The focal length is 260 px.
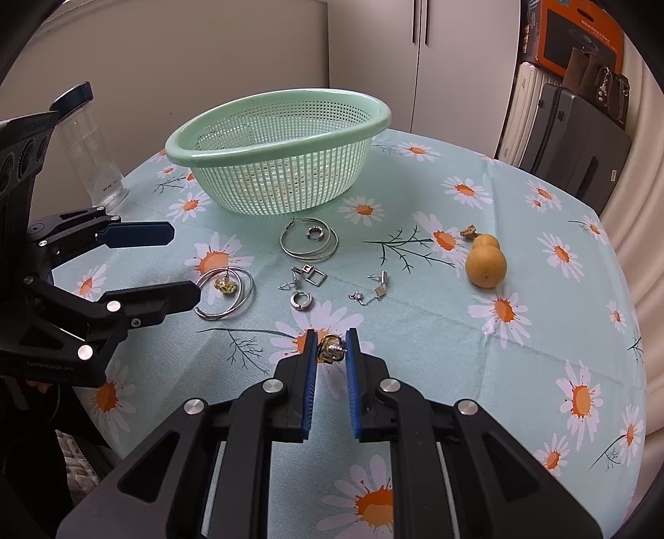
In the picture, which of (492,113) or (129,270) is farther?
(492,113)

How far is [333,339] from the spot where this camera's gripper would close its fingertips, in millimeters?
4

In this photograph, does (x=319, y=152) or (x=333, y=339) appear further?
(x=319, y=152)

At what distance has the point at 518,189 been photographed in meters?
0.254

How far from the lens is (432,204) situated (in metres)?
0.225

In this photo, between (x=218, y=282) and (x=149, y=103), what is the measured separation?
71.7 centimetres

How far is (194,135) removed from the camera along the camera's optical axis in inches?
8.30

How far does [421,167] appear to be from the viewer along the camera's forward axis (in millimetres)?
272

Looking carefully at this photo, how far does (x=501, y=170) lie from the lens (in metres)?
0.283

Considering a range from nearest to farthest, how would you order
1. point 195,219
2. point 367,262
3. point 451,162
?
point 367,262 < point 195,219 < point 451,162

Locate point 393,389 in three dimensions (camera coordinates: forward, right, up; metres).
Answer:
(0.076, 0.021, -0.037)

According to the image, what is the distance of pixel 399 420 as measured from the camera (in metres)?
0.063

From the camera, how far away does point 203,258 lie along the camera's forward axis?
0.189m

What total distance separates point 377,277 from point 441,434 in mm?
119

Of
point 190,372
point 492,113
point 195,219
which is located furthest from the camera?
point 492,113

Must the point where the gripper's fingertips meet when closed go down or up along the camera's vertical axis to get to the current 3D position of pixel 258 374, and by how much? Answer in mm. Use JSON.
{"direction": "down", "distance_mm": 19}

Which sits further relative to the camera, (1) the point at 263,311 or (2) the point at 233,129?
(2) the point at 233,129

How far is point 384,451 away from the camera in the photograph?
104 millimetres

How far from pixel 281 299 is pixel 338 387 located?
0.068 m

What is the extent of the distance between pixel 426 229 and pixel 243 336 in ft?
0.541

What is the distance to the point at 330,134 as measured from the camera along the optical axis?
14.2 centimetres

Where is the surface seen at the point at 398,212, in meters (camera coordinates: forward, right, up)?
(0.217, 0.062, 0.057)

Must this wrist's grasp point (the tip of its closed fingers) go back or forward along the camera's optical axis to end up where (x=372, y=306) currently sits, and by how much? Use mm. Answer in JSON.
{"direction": "forward", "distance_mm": 29}

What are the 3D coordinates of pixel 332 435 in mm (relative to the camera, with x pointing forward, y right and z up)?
(111, 2, -80)

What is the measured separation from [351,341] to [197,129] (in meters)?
0.265

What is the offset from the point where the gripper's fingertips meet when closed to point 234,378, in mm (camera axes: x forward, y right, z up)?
(1, -55, -22)

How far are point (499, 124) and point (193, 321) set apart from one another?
59.07 inches
